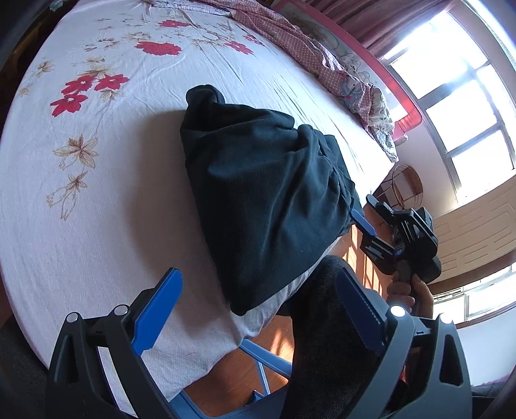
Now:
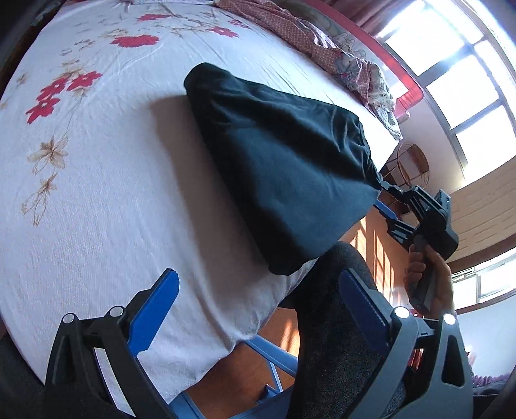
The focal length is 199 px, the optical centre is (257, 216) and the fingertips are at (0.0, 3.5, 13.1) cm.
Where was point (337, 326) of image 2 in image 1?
[332, 328]
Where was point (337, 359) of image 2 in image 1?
[332, 361]
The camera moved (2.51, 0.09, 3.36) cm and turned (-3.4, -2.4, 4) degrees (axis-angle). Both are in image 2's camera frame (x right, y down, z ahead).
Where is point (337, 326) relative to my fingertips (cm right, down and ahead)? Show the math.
Match in image 1: (332, 328)
Lens distortion: too large to triangulate
Estimated depth ≈ 21.8 cm
Right of the camera ≈ 10.5 cm
Down from the camera ≈ 14.4 cm
Offset = (right, down, depth) - fingertips = (10.5, 14.4, 21.8) - (0.0, 3.5, 13.1) = (10.5, 10.9, 8.7) cm
If I closed now, would that point be between the fingertips? no
